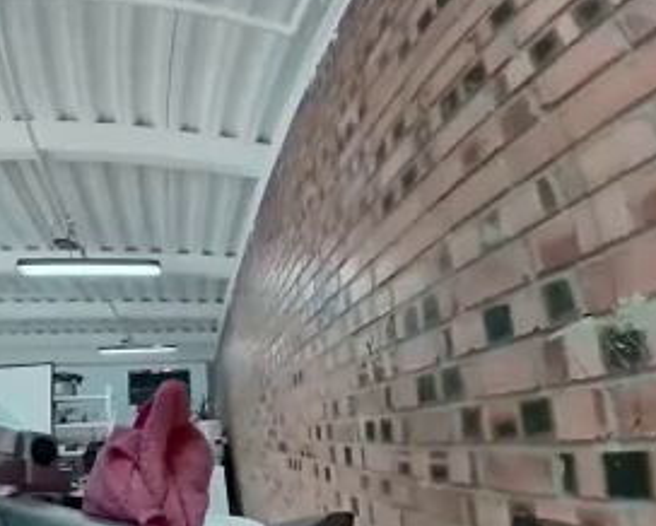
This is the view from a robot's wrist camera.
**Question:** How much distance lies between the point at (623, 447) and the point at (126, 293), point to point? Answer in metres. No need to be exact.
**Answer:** 4.90

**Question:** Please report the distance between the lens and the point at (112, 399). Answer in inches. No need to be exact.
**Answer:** 185

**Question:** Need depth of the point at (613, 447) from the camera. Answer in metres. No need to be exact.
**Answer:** 0.24

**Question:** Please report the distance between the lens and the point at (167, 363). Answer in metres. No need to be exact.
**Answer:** 5.00

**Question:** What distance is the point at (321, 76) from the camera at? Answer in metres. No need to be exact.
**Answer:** 1.32

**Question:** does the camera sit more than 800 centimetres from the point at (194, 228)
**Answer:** No

